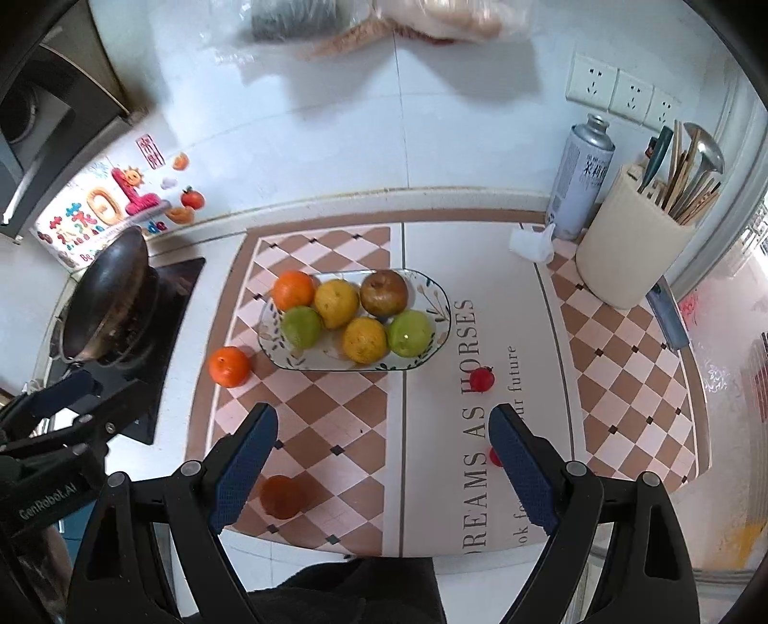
- open gripper how much for the brown fruit at column 382, row 291? Use millimeters.
= 63
